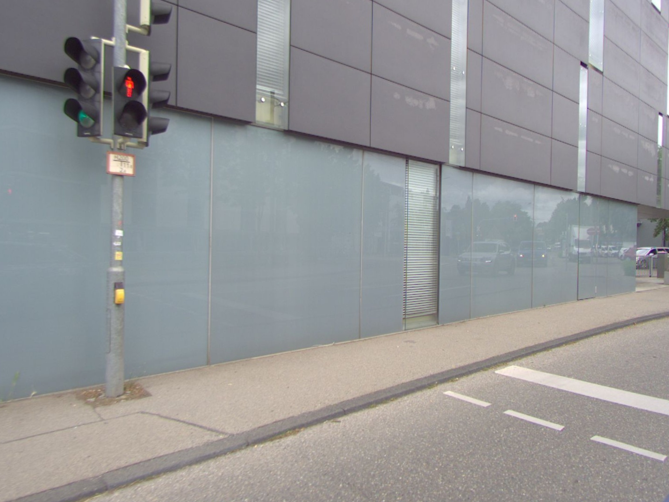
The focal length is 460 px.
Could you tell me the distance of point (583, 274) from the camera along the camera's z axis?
488 inches

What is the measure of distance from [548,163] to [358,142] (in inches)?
232

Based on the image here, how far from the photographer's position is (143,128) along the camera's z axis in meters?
4.45

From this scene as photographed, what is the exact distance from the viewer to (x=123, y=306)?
438 cm

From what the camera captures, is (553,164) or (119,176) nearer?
(119,176)

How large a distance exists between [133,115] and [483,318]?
22.9 ft

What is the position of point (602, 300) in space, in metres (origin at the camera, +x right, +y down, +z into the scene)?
(6.83, 1.20, 11.96)

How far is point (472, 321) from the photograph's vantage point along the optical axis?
8565mm

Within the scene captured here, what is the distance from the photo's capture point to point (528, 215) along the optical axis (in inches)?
413

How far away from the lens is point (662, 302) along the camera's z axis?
11.3 metres

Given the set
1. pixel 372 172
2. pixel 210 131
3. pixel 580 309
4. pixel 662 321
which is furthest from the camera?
pixel 580 309

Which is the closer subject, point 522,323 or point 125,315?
point 125,315

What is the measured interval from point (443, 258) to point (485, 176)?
6.70 ft

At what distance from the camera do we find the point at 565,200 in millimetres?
11558

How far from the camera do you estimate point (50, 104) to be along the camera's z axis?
4.39 m

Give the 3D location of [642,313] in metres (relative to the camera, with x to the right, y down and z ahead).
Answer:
(6.25, 1.21, 9.54)

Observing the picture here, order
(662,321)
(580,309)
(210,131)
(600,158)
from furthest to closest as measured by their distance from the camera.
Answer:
1. (600,158)
2. (580,309)
3. (662,321)
4. (210,131)

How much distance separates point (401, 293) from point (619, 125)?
400 inches

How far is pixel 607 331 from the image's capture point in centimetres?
791

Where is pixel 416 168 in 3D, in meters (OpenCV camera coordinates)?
(1.42, -1.37, 8.03)

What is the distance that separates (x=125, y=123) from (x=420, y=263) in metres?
5.46

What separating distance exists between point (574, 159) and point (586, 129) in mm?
1212

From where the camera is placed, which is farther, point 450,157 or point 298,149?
point 450,157
